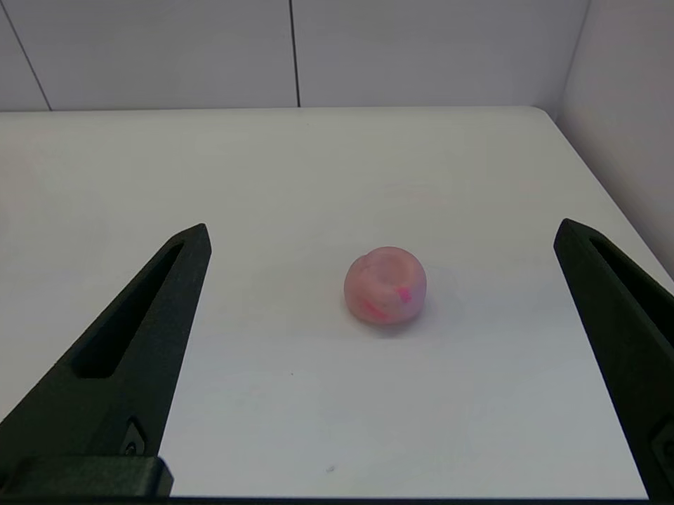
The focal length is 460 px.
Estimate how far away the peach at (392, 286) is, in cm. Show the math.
Actual span ≈ 6.4 cm
Edges: (344, 286), (426, 286)
Span in pixels = 426 - 344 = 82 px
Distance from the camera = focal length * actual span / span in pixels = 460 * 6.4 / 82 = 35.9 cm
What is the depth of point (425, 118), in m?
0.667
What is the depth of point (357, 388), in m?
0.325
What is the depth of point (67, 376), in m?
0.075
